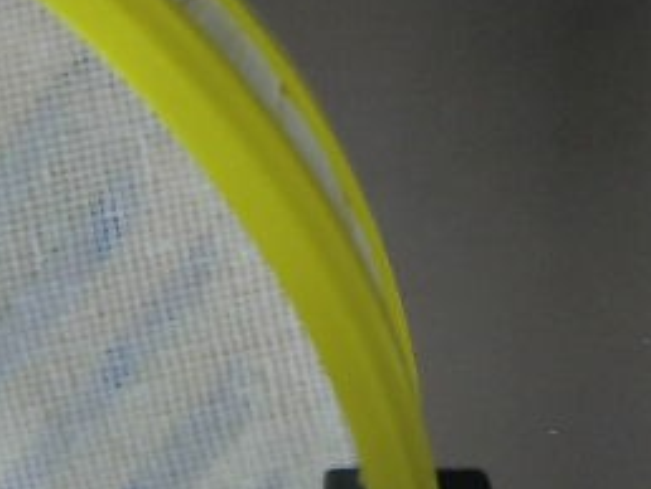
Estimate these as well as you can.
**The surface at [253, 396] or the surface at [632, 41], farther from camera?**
the surface at [632, 41]

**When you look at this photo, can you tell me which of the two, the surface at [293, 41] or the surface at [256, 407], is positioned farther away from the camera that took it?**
the surface at [293, 41]

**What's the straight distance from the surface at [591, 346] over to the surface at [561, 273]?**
1.3 in

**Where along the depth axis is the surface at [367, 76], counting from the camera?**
16.1 in

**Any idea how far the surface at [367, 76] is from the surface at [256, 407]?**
10.5 in

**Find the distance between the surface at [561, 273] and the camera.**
17.2 in

